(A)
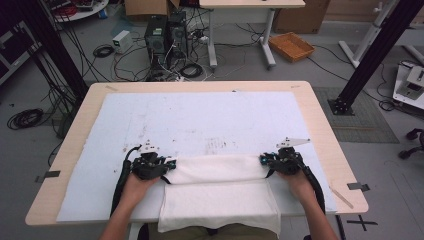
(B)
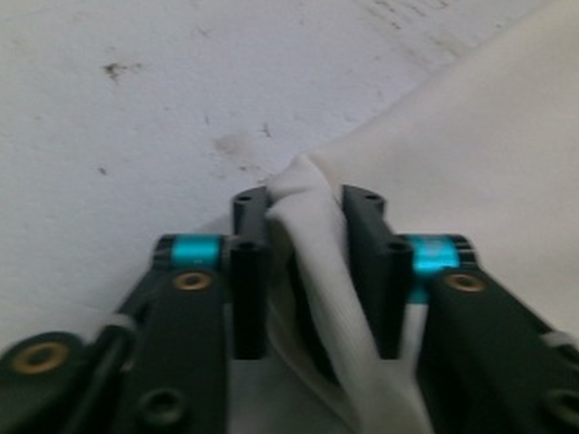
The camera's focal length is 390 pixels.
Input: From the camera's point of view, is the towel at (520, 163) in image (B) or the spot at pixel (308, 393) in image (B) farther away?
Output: the towel at (520, 163) in image (B)
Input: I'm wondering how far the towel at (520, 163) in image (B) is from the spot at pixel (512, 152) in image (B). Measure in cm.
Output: 0.6 cm
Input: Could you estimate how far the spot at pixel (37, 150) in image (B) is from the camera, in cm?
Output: 11.3 cm
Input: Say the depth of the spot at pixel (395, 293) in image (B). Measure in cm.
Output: 8.0 cm
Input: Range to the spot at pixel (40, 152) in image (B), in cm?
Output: 11.3 cm
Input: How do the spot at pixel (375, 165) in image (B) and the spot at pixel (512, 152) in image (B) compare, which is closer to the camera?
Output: the spot at pixel (375, 165) in image (B)
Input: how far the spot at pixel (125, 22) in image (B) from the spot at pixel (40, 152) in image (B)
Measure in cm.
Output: 6.8 cm
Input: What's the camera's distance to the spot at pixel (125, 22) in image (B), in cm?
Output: 15.0 cm
